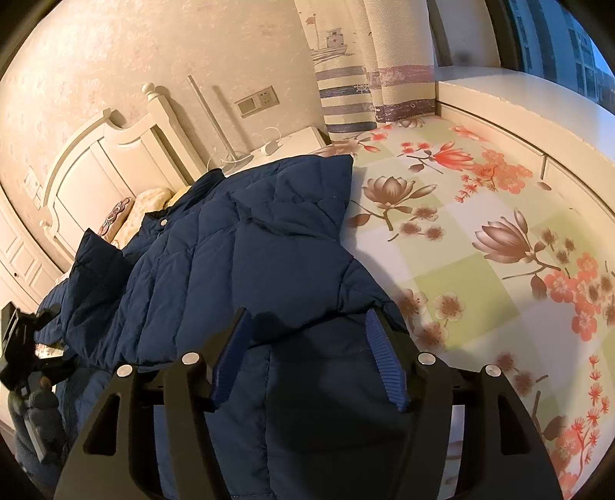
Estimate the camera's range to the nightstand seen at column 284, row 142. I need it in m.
0.888 meters
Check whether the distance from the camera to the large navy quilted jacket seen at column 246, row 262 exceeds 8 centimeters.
yes
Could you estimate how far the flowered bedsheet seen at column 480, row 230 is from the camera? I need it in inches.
5.9 inches
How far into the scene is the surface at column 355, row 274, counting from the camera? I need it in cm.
13.6 centimeters
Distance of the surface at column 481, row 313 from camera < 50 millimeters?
no
